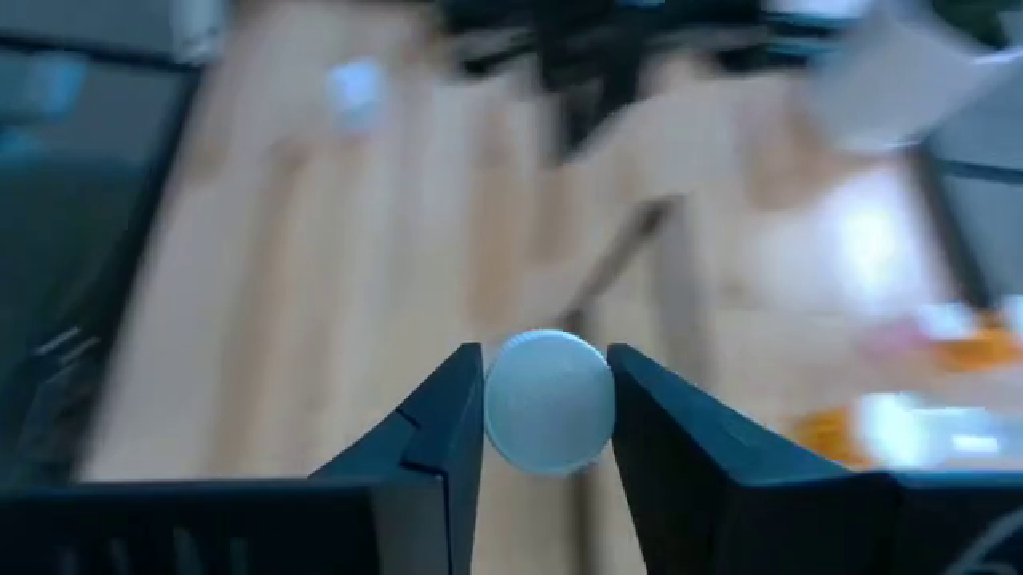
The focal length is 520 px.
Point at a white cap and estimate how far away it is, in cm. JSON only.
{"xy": [549, 392], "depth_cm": 9.8}
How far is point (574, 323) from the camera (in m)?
0.411
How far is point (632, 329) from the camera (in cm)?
36.8
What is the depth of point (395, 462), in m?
0.061
